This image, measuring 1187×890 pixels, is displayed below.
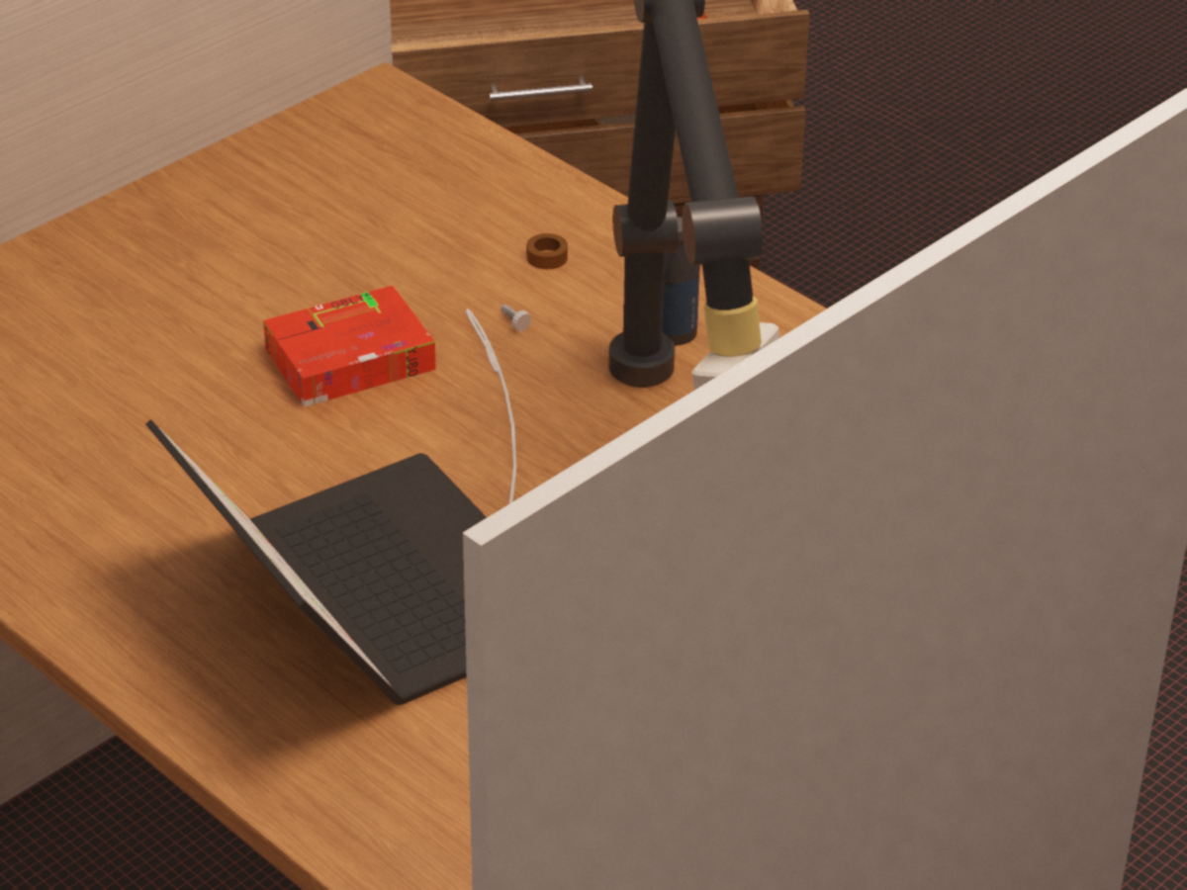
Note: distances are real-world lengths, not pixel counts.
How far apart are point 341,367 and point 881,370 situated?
90.6cm

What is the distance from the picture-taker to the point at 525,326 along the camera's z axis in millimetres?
3224

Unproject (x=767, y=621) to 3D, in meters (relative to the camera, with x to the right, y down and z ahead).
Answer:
(0.153, 0.155, 2.420)

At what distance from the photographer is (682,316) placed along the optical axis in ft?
10.432

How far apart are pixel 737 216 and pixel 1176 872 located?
5.309 ft

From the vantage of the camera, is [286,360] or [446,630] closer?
[446,630]

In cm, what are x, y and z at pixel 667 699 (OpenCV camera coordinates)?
(6.3, 21.8, 235.6)

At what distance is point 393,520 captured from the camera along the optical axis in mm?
2934

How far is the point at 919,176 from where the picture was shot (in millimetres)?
5105

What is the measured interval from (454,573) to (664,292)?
481 millimetres

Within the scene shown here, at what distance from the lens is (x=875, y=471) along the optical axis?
95.95 inches

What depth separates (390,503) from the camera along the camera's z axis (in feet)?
9.699

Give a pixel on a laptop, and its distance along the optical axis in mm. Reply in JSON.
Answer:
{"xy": [370, 567], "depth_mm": 2875}

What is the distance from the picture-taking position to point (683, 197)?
13.647 ft

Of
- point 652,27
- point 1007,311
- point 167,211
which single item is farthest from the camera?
point 167,211

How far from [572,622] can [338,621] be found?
0.665 m

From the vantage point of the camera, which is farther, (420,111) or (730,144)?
(730,144)

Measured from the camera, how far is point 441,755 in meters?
2.677
